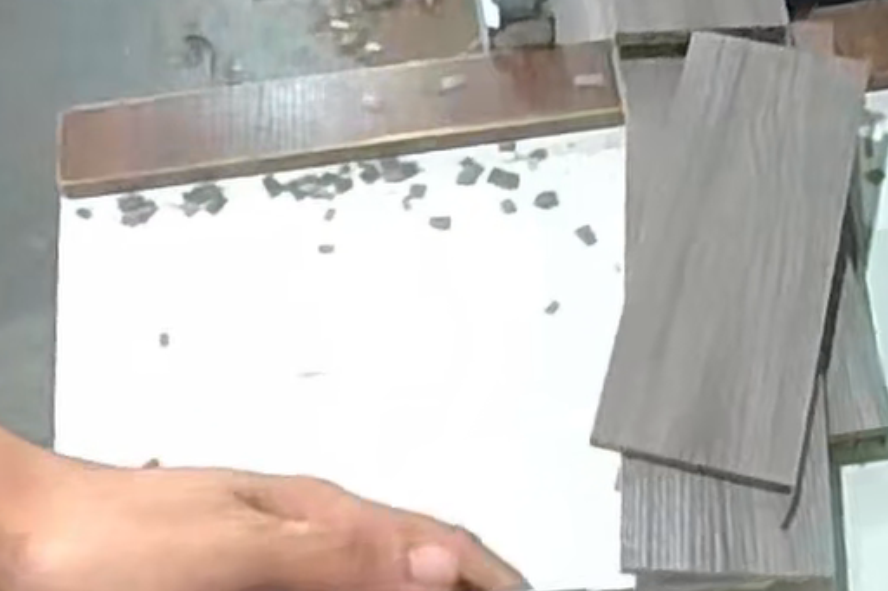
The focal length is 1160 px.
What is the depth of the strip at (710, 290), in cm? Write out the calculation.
Opposite edges: (771, 43), (692, 468)
True size ≈ 25.7 cm
Size in pixels = √((771 − 692)² + (468 − 43)²) = 432 px
Distance from the camera = focal length × true size ÷ size in pixels = 1160 × 25.7 ÷ 432 = 69.0 cm
